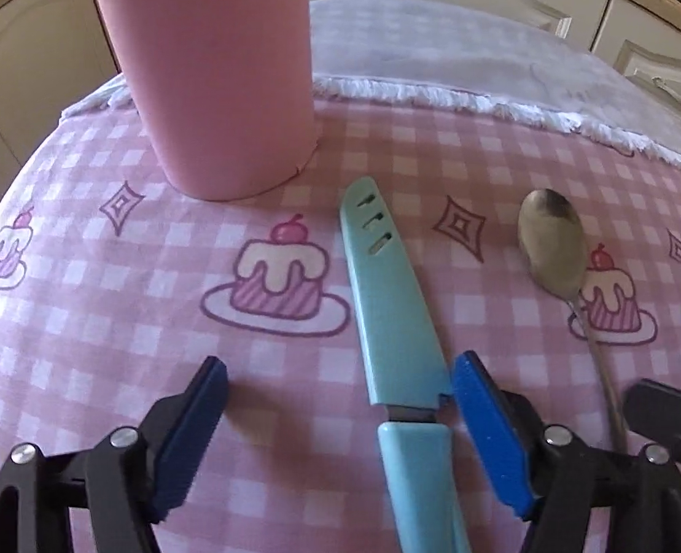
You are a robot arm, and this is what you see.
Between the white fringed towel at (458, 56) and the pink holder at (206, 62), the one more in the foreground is the pink holder.
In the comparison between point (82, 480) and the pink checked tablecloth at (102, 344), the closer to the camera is point (82, 480).
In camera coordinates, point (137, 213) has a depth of 0.16 m.
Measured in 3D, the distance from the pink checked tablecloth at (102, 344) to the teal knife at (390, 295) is 0.11 m.
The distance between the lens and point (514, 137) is 0.19 m.
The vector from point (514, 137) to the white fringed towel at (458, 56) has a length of 0.09 m.
